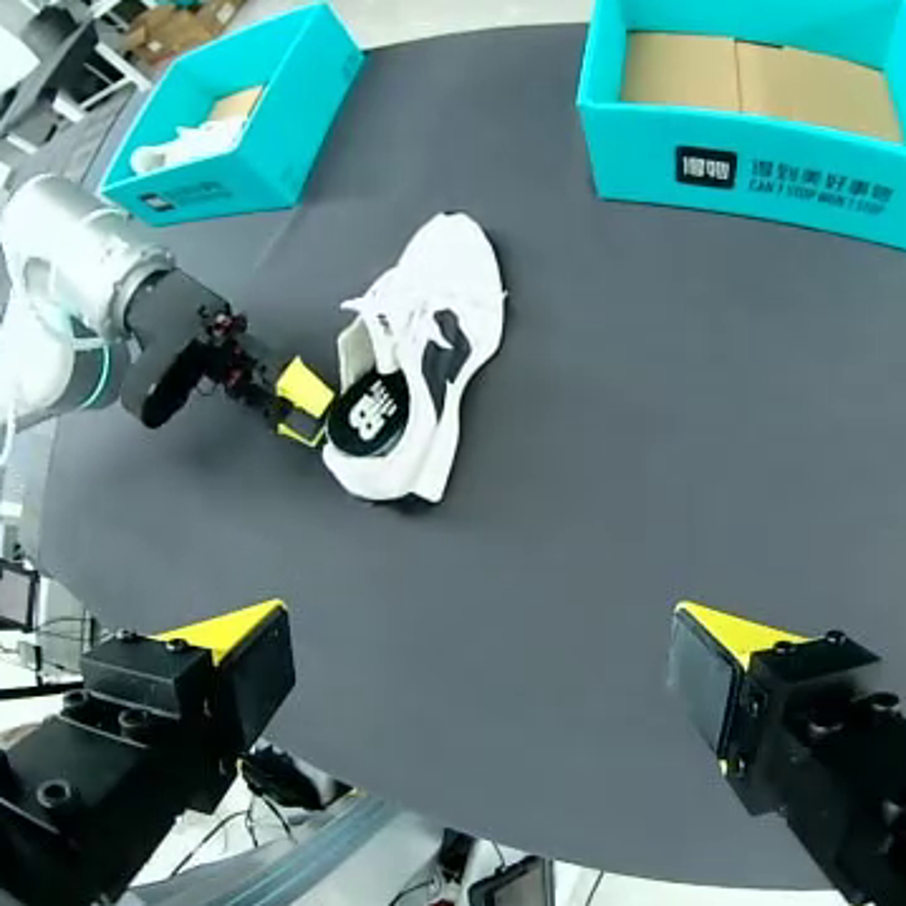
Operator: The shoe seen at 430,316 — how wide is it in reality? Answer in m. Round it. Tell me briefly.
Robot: Best guess: 0.13 m.
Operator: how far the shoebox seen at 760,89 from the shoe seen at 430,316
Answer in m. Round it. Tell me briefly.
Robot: ~0.48 m
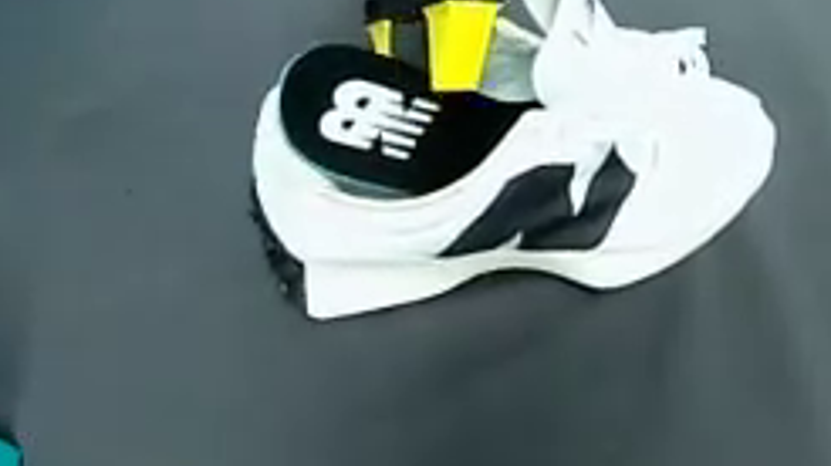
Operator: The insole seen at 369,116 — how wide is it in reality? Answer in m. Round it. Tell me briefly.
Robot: Best guess: 0.05 m.
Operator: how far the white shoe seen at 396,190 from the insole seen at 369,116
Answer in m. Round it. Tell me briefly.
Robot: ~0.03 m
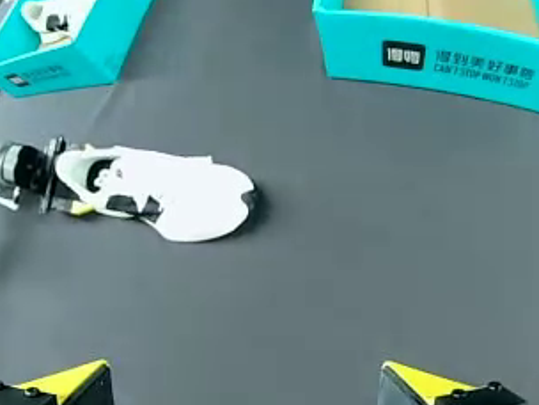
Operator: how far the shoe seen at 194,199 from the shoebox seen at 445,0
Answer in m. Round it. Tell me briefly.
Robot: ~0.53 m
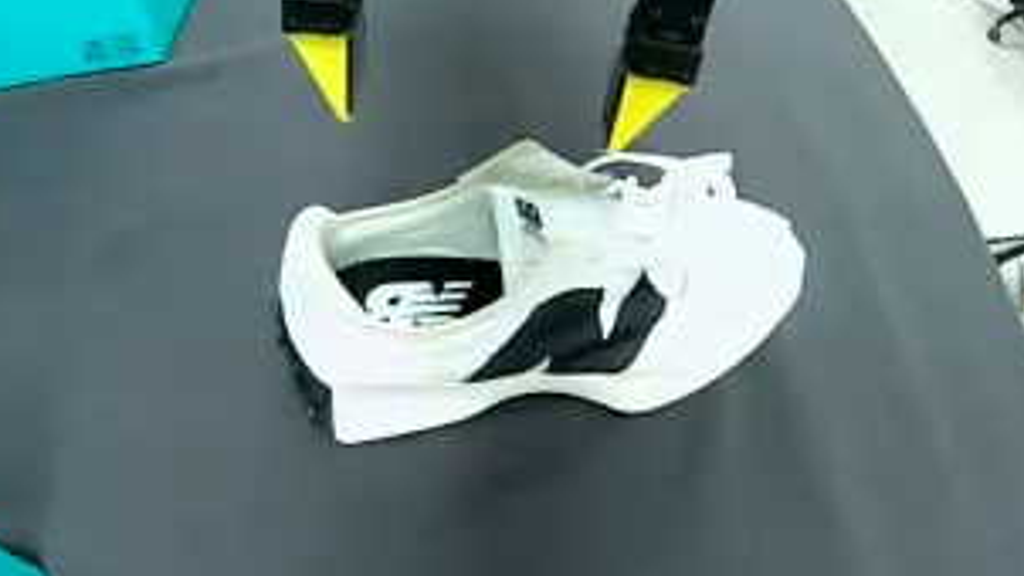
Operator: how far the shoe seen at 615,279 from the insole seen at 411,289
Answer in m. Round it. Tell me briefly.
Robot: ~0.10 m
